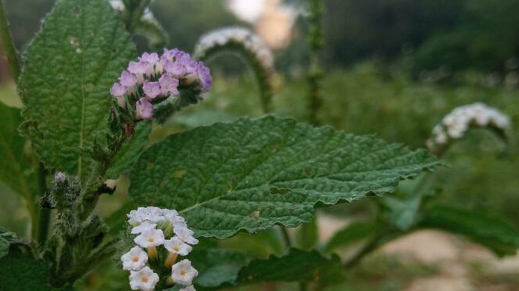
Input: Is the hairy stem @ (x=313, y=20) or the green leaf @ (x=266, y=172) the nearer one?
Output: the green leaf
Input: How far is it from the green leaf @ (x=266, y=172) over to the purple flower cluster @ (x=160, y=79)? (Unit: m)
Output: 0.026 meters
